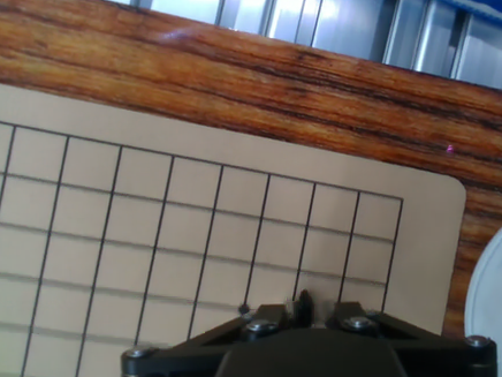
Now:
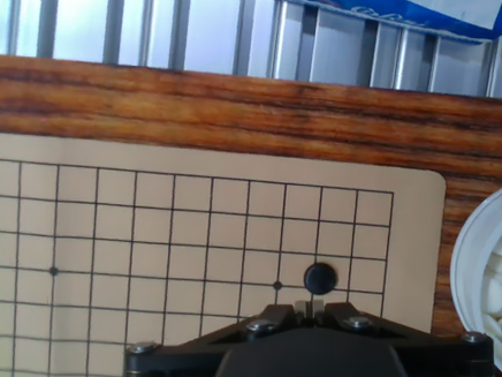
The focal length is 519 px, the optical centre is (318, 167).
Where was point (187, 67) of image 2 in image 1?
[155, 8]
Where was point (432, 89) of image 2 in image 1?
[458, 77]
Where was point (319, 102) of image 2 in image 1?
[322, 74]
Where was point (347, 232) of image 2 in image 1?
[341, 244]
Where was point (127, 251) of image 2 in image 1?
[41, 245]
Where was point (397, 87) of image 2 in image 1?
[418, 69]
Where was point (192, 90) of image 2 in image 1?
[159, 37]
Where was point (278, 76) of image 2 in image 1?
[273, 36]
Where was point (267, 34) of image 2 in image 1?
out of view
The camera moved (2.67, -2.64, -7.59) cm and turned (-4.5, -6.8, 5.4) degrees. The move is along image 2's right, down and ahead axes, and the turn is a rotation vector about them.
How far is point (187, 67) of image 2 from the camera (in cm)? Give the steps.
Match in image 1: (155, 8)
Lens distortion: small
Without the rotation = (155, 8) rotated by (4.5, 6.8, -5.4) degrees = (201, -19)
Disparity in y = -19 - 67 = -86 px
Pixels from centre = -19 - 167 = -186 px
Depth = (focal length * move down - pixels from centre * move ahead) / disparity = (519 * (-2.64) - (-186) * (-7.59)) / (-86) = (-1370.16 - 1411.74) / (-86) = -2781.9 / (-86) = 32.3 cm
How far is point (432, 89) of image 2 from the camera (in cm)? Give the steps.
Match in image 1: (458, 77)
Lens distortion: small
Without the rotation = (458, 77) rotated by (4.5, 6.8, -5.4) degrees = (518, 13)
Disparity in x = 518 - 432 = 86 px
Pixels from centre = 518 - 318 = 200 px
Depth = (focal length * move right - pixels from centre * move ahead) / disparity = (519 * 2.67 - 200 * (-7.59)) / 86 = (1385.73 - (-1518)) / 86 = 2903.73 / 86 = 33.8 cm
